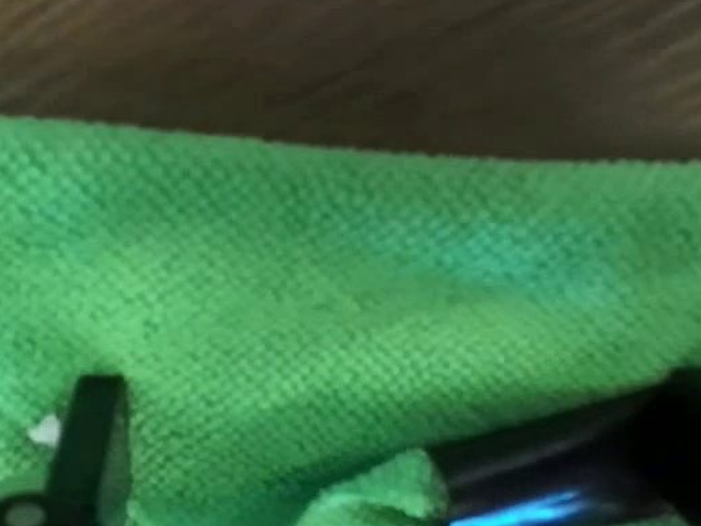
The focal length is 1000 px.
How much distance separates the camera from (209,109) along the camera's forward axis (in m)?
0.15

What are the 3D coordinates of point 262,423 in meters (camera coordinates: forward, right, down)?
(0.153, -0.014, 0.025)

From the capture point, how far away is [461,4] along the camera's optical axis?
0.15m

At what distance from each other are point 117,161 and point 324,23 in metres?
0.04

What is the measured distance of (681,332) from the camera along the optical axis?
16.1 cm

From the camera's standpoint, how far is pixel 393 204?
14.7 cm

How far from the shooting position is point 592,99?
15.6cm

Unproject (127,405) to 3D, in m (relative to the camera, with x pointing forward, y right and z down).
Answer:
(0.149, -0.034, 0.022)

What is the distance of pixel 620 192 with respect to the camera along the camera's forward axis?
0.501 feet

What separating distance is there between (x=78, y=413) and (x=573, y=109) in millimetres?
86

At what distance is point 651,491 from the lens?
0.536 ft

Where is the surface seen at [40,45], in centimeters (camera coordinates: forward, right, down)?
(14.0, -4.5, -3.1)

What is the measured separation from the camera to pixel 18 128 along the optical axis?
135 millimetres

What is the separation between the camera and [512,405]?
0.527 feet

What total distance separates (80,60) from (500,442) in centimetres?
8.6

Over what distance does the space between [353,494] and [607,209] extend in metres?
0.06

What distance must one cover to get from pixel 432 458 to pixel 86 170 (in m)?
0.07
